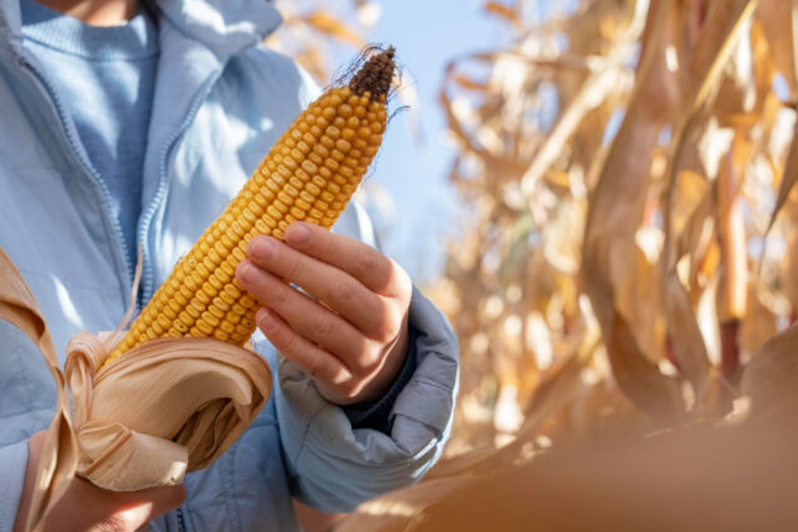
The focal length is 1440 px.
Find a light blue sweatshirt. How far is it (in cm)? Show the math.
Pixel: (104, 94)
Opposite edges: (75, 19), (135, 257)
Size in the image = sqrt((135 - 75)^2 + (257 - 19)^2) = 245 px
Physical size: about 12.6 cm
Depth = focal length * physical size / size in the image = 1440 * 12.6 / 245 = 74.1 cm
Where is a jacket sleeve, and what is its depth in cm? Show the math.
Pixel: (369, 451)
Opposite edges: (316, 506), (434, 306)
Size in the image = sqrt((434 - 316)^2 + (506 - 306)^2) = 232 px
Physical size: about 10.5 cm
Depth = focal length * physical size / size in the image = 1440 * 10.5 / 232 = 65.2 cm
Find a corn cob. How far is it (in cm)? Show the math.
Pixel: (273, 207)
Opposite edges: (109, 358), (391, 51)
Size in the image = sqrt((391 - 109)^2 + (358 - 51)^2) = 417 px
Physical size: about 17.3 cm
Depth = focal length * physical size / size in the image = 1440 * 17.3 / 417 = 59.7 cm
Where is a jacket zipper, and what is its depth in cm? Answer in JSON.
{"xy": [147, 283], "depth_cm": 70.0}
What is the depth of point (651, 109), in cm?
84.0
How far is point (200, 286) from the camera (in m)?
0.597
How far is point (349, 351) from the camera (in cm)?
61.1
